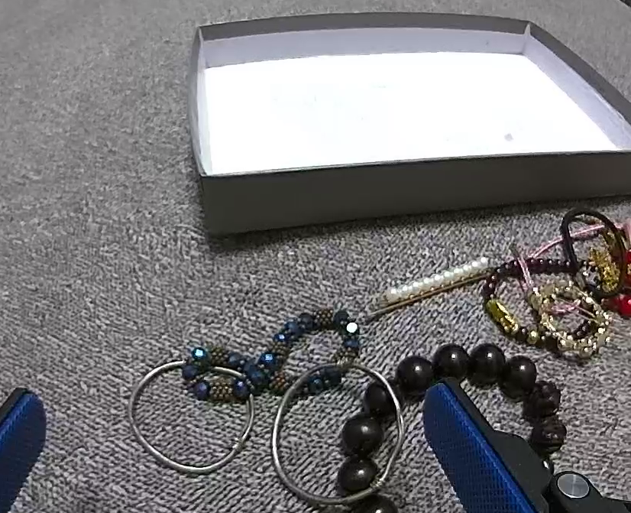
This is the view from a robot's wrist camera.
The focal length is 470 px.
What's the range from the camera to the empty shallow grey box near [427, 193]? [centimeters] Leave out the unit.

21.8

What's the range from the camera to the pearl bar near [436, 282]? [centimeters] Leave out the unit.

20.0

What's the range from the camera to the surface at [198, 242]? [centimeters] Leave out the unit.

21.9

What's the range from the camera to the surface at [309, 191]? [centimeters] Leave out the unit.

20.4

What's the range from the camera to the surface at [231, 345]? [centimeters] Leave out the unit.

18.2

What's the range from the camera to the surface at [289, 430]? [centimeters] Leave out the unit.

16.0

